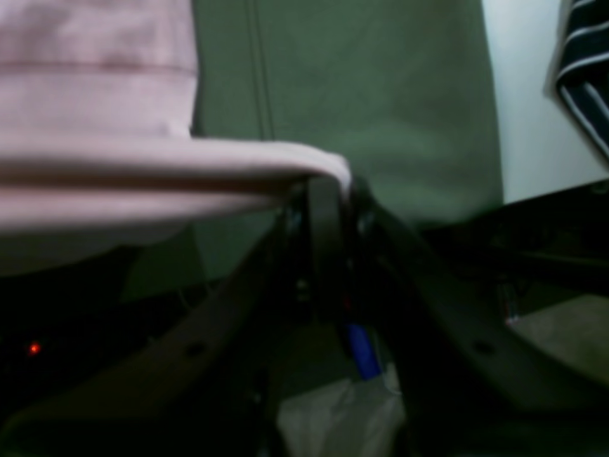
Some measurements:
<question>Let me know the depth of pixel (323,225). I need it in cm.</question>
<answer>10.0</answer>
<question>Taking 30 cm as the threshold, is pixel (113,211) beyond it from the camera? (Y/N)</question>
<answer>N</answer>
<question>Pixel (292,212) closer than 24 cm to the lens? (Y/N)</question>
<answer>Y</answer>
<question>How much farther from the camera is pixel (151,267) than pixel (25,212)? I need it in cm.</question>
<answer>7.1</answer>
<question>How far are pixel (113,211) and pixel (151,267) from each other? I need it in cm.</question>
<answer>8.1</answer>
